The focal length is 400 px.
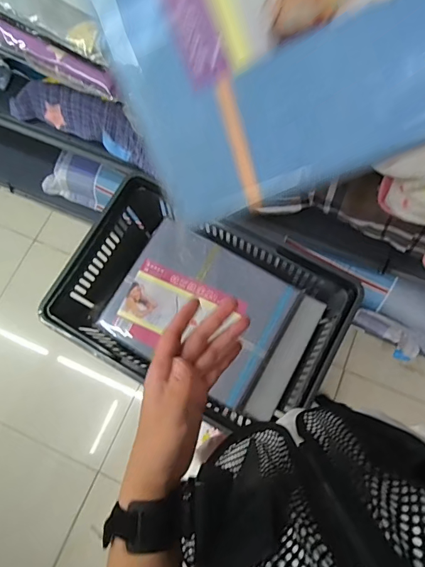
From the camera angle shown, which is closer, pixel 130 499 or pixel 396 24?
pixel 396 24

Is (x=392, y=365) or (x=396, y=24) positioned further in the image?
(x=392, y=365)

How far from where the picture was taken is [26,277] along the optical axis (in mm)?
1536

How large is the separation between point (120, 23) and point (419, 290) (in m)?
1.00

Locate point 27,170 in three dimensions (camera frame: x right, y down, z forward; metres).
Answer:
(-0.671, -0.411, 1.460)

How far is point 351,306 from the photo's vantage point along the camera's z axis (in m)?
0.67

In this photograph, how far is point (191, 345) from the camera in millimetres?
349

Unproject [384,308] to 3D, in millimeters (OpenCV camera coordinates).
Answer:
(458, 67, 1061)

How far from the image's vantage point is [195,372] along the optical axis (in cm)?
35.9

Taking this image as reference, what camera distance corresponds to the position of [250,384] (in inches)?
27.52

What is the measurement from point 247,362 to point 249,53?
554mm

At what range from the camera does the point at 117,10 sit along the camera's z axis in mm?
215

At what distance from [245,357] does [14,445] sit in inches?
41.62

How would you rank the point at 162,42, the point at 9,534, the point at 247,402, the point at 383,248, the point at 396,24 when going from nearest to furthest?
1. the point at 396,24
2. the point at 162,42
3. the point at 247,402
4. the point at 383,248
5. the point at 9,534

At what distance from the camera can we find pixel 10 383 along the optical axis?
1382 millimetres

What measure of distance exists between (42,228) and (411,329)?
1348 millimetres

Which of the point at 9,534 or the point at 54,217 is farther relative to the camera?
the point at 54,217

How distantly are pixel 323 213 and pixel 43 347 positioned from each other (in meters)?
1.10

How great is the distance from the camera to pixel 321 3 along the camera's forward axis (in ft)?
0.65

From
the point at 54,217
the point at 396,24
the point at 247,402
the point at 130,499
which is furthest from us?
the point at 54,217

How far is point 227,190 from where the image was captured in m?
0.24

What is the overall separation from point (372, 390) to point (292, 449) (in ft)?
3.44

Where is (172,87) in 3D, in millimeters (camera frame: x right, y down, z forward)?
(-22, -110, 224)
